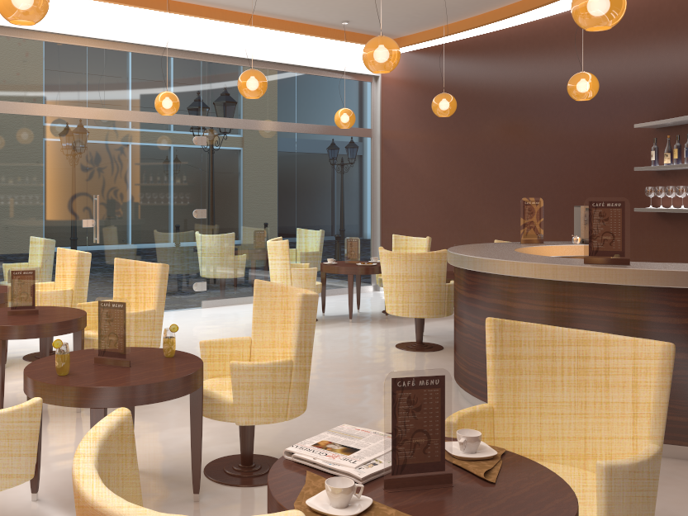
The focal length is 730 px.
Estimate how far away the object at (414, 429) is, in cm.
209.8
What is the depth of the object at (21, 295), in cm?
521.3
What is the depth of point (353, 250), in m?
9.334
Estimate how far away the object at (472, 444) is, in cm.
235.2
